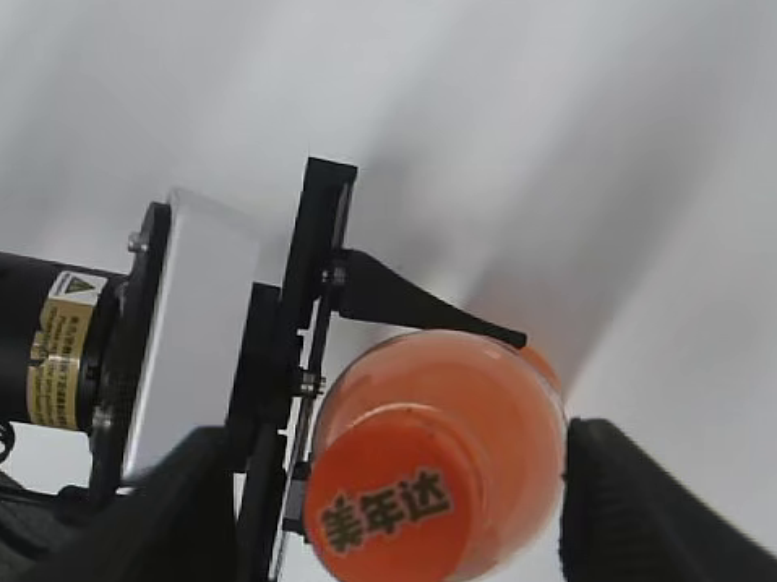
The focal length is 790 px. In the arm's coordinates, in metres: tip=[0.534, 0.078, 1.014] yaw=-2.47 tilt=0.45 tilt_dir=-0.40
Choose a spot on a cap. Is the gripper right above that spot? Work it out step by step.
Cap: pixel (391, 503)
Going straight down, the gripper lands at: (413, 470)
Error right in the picture ~ -0.004 m
Error up in the picture ~ -0.006 m
Picture right, in the arm's axes = (cos(yaw), sin(yaw)) = (cos(-2.47), sin(-2.47)) = (-0.783, -0.622)
Picture up, in the arm's axes = (-sin(yaw), cos(yaw)) = (0.622, -0.783)
Move = error right * picture right + error up * picture up = -0.004 * (-0.783, -0.622) + (-0.006) * (0.622, -0.783) = (-0.001, 0.007) m
Target = tip + move = (0.534, 0.078) + (-0.001, 0.007) = (0.533, 0.085) m
Distance to move = sqrt((-0.001)**2 + 0.007**2) = 0.007 m
Lined up (within 0.02 m)? 0.007 < 0.02, so yes
